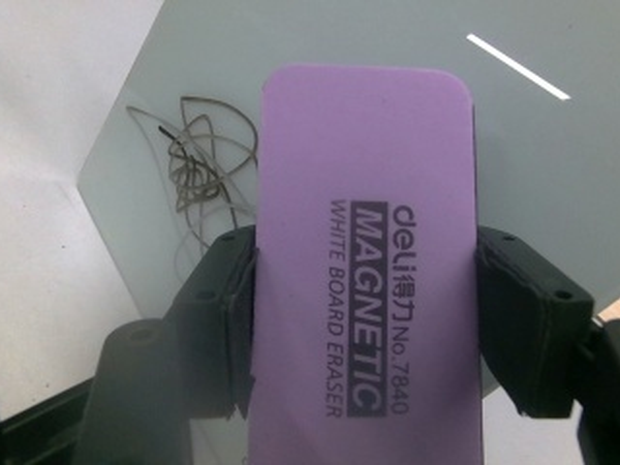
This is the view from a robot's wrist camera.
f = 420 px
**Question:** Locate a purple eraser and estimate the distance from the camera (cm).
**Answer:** (365,252), 7.9 centimetres

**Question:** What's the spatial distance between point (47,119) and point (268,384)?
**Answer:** 27.7 centimetres

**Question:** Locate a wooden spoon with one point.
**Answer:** I'd need a view that shows the wooden spoon, and this one doesn't.

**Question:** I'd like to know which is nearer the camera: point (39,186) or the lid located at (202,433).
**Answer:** I'd need a view that shows the lid, and this one doesn't.

